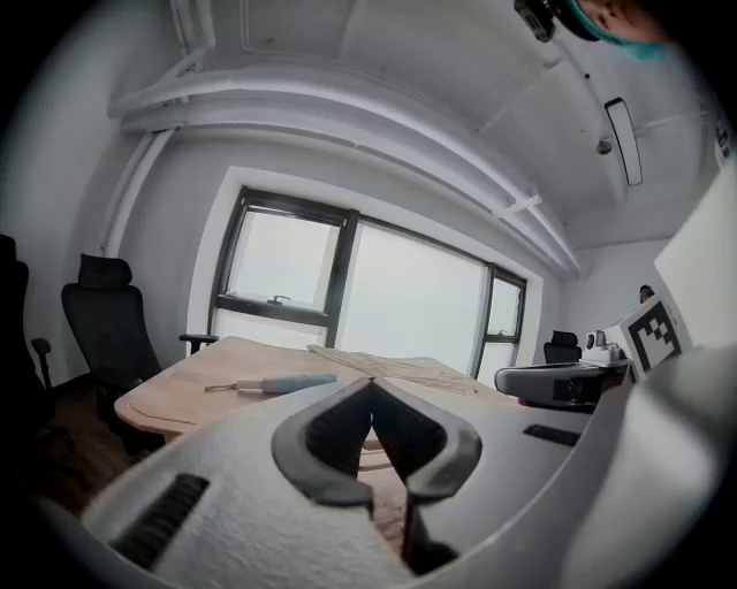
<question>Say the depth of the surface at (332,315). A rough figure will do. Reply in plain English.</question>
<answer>1.3 m.</answer>
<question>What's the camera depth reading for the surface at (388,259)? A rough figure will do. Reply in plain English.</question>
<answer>Roughly 1.5 m from the viewpoint.</answer>
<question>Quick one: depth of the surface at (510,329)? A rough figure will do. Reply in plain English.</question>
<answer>2.1 m from the camera.</answer>
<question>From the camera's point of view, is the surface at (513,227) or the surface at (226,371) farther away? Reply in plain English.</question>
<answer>The surface at (513,227), by depth.</answer>
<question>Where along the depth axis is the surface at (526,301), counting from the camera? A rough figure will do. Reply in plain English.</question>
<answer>2.1 m.</answer>
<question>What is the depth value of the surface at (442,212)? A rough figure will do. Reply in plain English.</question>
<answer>Close to 1.3 m.</answer>
